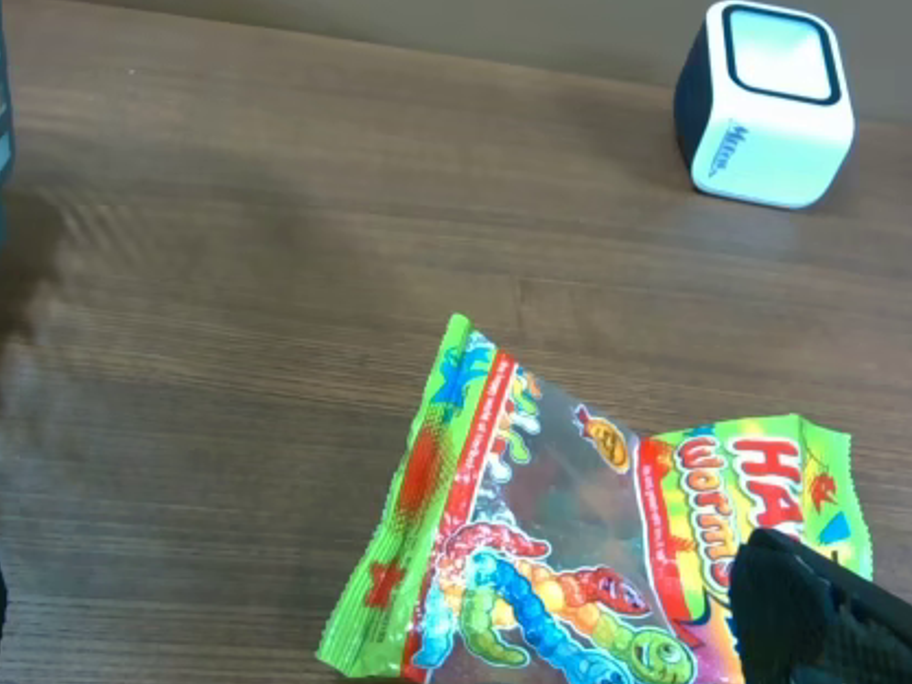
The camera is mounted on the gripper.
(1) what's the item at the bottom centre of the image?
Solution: A bag of gummy worms
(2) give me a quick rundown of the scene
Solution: A brown wood-grain surface with a colourful bag of Haribo gummy worms lying on it, partly hidden by a dark object at the lower right. A white and black cube-like device with a square window sits near the back. Part of another dark object shows at the left edge.
(3) Estimate how much forward motion is left before the fingertips draw level with the green Haribo gummy bag near x=611, y=527. Answer in millimeters.
Solution: 117 millimeters from the fingertips.
(4) State the distance between the gripper fingertips and the white barcode scanner near x=764, y=103. Answer in millimeters.
Solution: 447 millimeters, roughly.
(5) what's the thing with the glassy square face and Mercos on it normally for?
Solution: Most likely scanning barcodes
